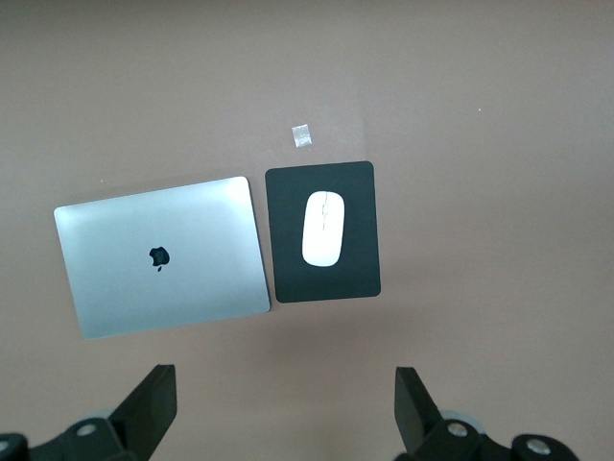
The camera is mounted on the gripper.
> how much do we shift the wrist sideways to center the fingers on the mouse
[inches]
right: 1.2 inches
